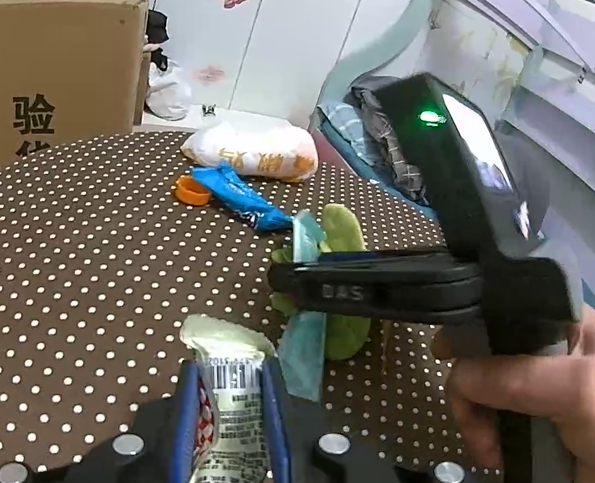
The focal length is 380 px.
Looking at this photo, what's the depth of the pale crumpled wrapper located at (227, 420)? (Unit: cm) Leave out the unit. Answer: 10.4
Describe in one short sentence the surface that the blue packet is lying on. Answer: It is lying on a dark brown surface covered with white dots.
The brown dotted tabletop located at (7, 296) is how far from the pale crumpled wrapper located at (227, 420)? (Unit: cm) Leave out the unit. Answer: 15.8
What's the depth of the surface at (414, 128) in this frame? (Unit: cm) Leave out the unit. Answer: 15.7
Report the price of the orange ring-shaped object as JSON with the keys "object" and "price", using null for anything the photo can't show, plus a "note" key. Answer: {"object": "orange ring-shaped object", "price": null, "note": "The price can't be told from the photo."}
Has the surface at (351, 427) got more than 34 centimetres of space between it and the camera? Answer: no
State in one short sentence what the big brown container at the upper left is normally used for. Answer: A cardboard box is normally used for storing or shipping goods.
